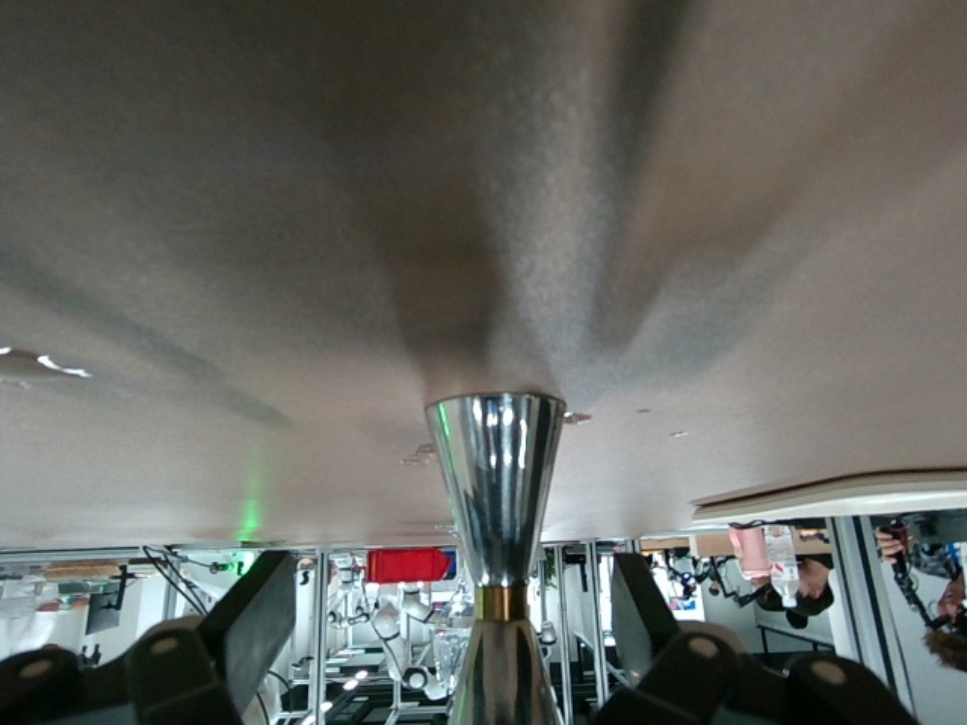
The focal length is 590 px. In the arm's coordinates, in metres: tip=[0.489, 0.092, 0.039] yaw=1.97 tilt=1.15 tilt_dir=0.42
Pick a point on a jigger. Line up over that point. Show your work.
Jigger: at (496, 485)
Going straight down, the gripper lands at: (445, 421)
Gap right in the picture ≈ 0.014 m
Gap up in the picture ≈ 0.019 m, after correcting for the viewing angle (in raw pixels, the point is below the landing spot)
Picture right, in the arm's axes = (cos(yaw), sin(yaw)) = (cos(1.97), sin(1.97)) = (-0.389, 0.921)
Picture up, in the arm's axes = (-sin(yaw), cos(yaw)) = (-0.921, -0.389)
Move = gap right × picture right + gap up × picture up = 0.014 × (-0.389, 0.921) + 0.019 × (-0.921, -0.389) = (-0.023, 0.006) m
Goal = tip + move = (0.489, 0.092) + (-0.023, 0.006) = (0.466, 0.098) m
Distance to move = √((-0.023)² + 0.006²) = 0.024 m
Lined up to begin with (within 0.02 m)? 0.024 ≥ 0.02, so no
